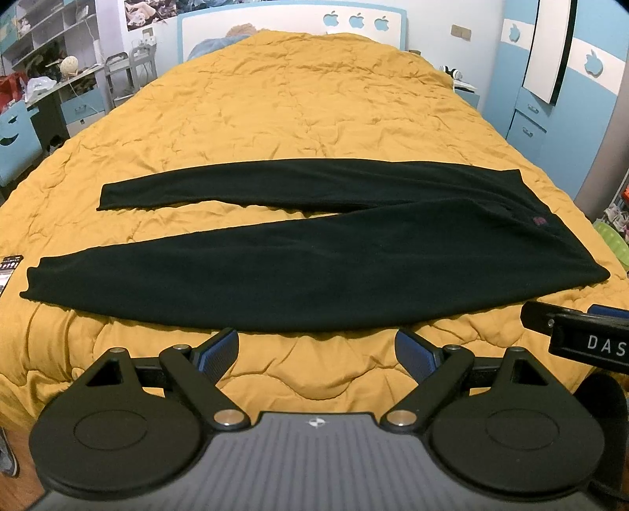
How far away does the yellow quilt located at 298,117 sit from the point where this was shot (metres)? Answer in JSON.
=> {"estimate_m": 0.740}
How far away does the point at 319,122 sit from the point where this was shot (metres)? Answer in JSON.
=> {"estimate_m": 0.715}
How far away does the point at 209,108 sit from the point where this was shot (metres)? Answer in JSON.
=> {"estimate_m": 0.815}
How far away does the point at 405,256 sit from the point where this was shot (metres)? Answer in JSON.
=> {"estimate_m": 0.352}
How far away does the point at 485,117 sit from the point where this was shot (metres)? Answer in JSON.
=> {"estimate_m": 1.838}
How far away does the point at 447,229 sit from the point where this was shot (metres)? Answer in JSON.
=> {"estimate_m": 0.392}
